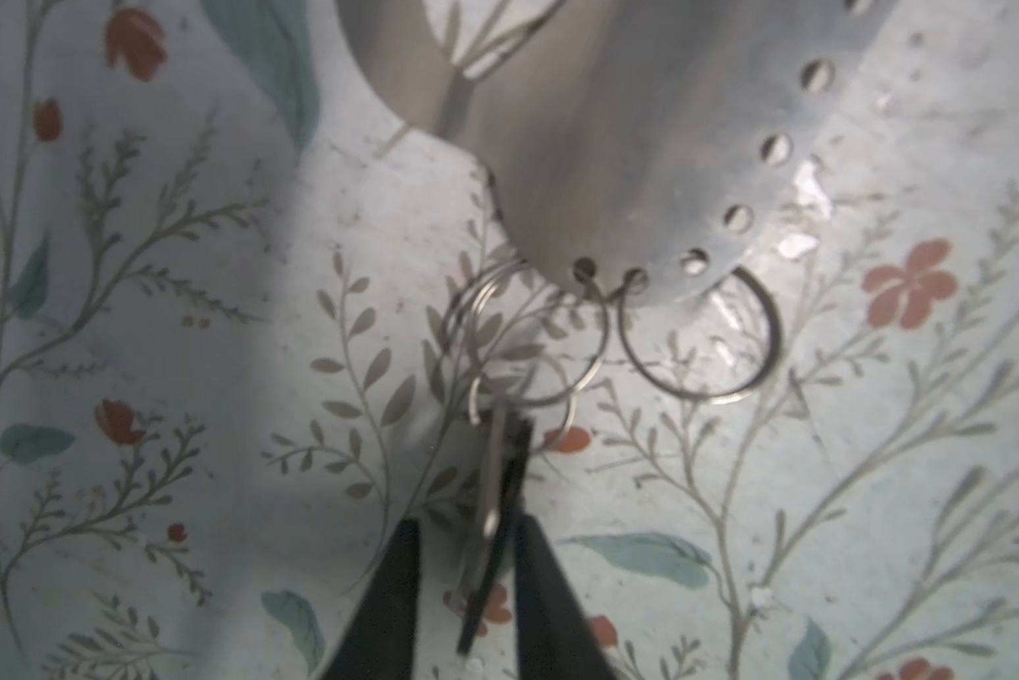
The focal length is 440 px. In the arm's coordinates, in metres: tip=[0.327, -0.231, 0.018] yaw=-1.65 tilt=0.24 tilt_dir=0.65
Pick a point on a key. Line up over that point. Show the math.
Key: at (492, 487)
Spot straight below the gripper: (464, 524)
Error right in the picture: about 0.007 m
Error up in the picture: about 0.016 m
Picture right, in the arm's axes = (cos(yaw), sin(yaw)) = (cos(-1.65), sin(-1.65)) = (-0.079, -0.997)
Picture up, in the arm's axes = (-sin(yaw), cos(yaw)) = (0.997, -0.079)
Move = error right * picture right + error up * picture up = 0.007 * (-0.079, -0.997) + 0.016 * (0.997, -0.079) = (0.015, -0.008) m
Goal = tip + move = (0.327, -0.231) + (0.015, -0.008) = (0.342, -0.239) m
Length of the move = sqrt(0.015^2 + (-0.008)^2) = 0.017 m
Lined up before the move (within 0.02 m)? 0.017 < 0.02, so yes
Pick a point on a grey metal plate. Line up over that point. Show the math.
Grey metal plate: at (638, 118)
Spot straight below the gripper: (464, 524)
Error right in the picture: about 0.028 m
Error up in the picture: about 0.079 m
Picture right, in the arm's axes = (cos(yaw), sin(yaw)) = (cos(-1.65), sin(-1.65)) = (-0.079, -0.997)
Picture up, in the arm's axes = (-sin(yaw), cos(yaw)) = (0.997, -0.079)
Move = error right * picture right + error up * picture up = 0.028 * (-0.079, -0.997) + 0.079 * (0.997, -0.079) = (0.077, -0.034) m
Goal = tip + move = (0.327, -0.231) + (0.077, -0.034) = (0.404, -0.265) m
Length of the move = sqrt(0.077^2 + (-0.034)^2) = 0.084 m
Lined up before the move (within 0.02 m)? 0.084 >= 0.02, so no
